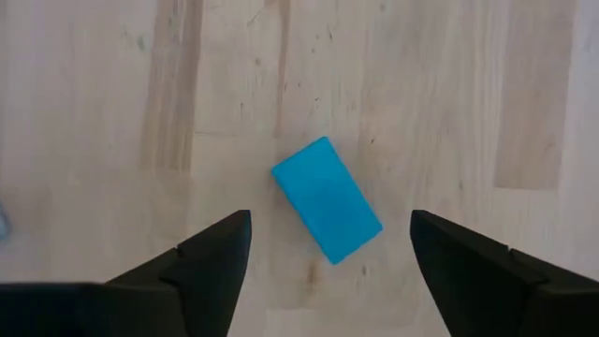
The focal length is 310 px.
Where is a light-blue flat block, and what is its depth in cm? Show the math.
Location: (327, 198)
Edge pixels: (296, 151), (358, 248)
Size in pixels = √((358 - 296)² + (248 - 151)²) = 115 px
Physical size ≈ 6.2 cm
Distance from the camera = focal length × physical size / size in pixels = 310 × 6.2 / 115 = 16.7 cm
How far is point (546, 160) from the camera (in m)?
0.199
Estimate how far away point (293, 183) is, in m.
0.159
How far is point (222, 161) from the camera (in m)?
0.169
